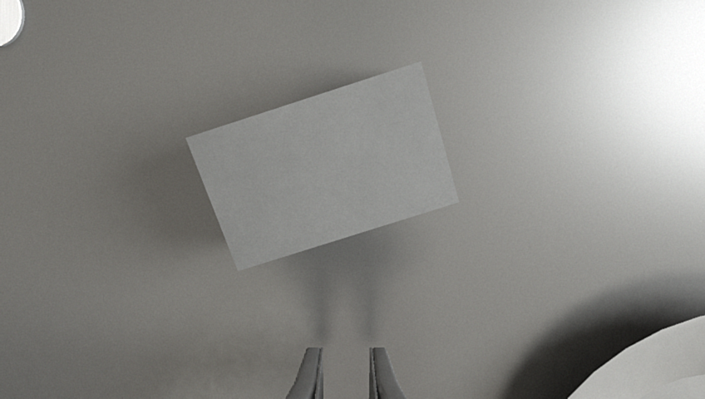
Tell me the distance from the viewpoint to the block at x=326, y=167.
The depth is 13 cm.

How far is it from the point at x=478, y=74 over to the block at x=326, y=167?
It's about 7 cm.

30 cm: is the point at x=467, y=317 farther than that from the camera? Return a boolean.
False

